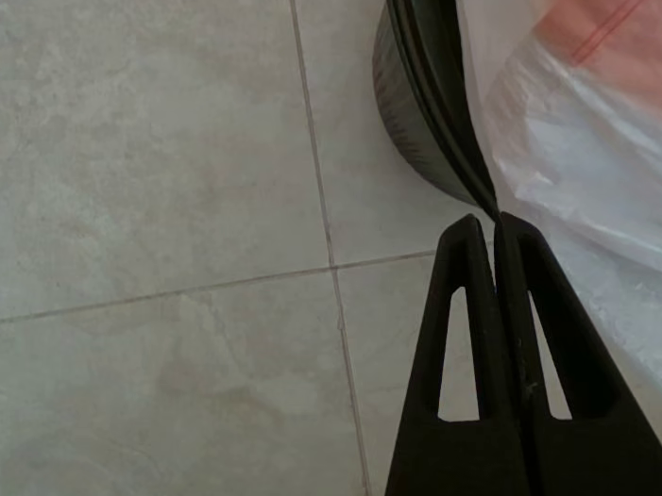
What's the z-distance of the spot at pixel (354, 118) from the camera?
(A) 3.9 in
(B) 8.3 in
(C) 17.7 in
C
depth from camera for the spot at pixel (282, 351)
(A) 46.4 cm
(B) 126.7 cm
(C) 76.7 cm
A
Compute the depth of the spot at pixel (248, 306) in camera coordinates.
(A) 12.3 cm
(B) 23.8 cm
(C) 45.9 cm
C
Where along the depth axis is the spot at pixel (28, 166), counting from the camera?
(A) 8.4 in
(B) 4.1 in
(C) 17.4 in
C
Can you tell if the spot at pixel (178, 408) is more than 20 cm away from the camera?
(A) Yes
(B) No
A
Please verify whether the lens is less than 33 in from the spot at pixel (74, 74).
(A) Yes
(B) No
A
